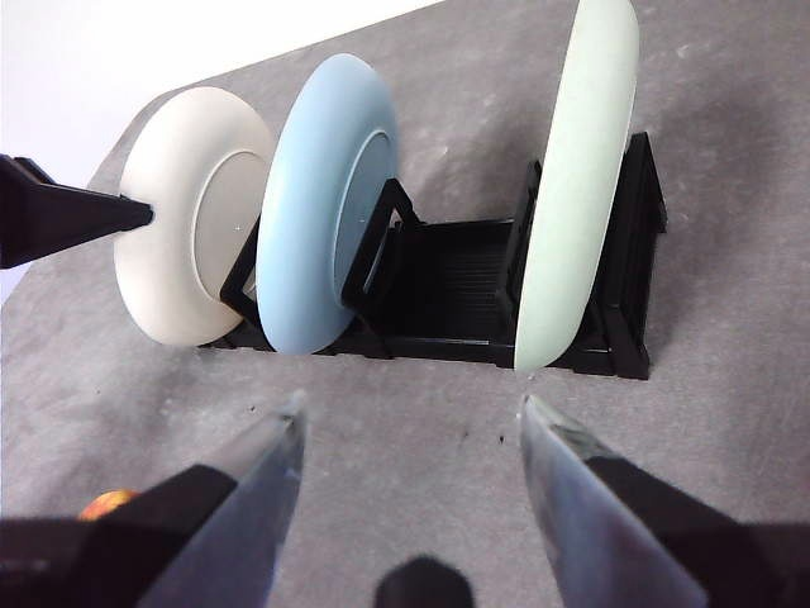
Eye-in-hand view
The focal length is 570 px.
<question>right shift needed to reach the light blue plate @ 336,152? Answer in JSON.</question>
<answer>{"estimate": false}</answer>
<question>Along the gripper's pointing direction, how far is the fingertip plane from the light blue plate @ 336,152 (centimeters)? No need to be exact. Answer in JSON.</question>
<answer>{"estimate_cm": 20}</answer>
